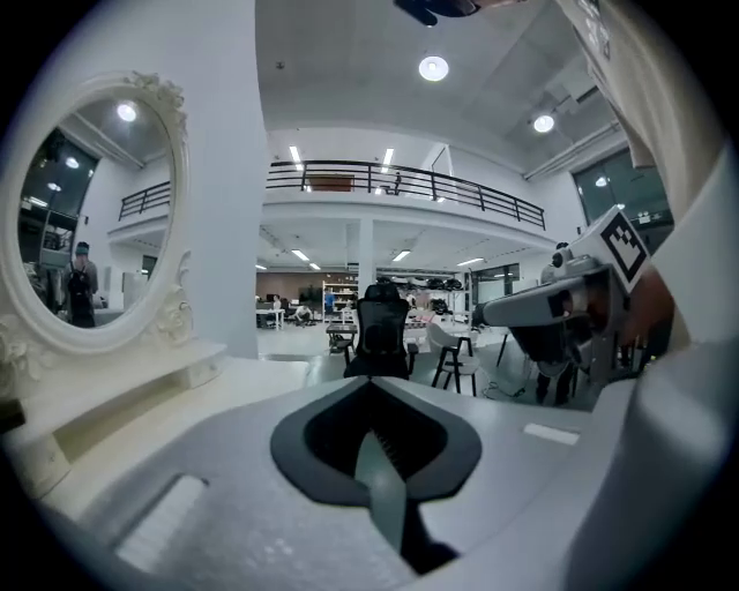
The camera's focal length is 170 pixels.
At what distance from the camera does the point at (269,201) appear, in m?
About 2.680 m.
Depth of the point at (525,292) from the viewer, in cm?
About 12.3 cm from the camera.
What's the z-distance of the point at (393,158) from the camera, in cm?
Its depth is about 422.0 cm.
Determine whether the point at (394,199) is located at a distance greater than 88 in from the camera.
yes
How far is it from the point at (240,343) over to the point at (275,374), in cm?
They're about 49.7 cm apart.
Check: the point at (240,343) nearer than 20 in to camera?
no
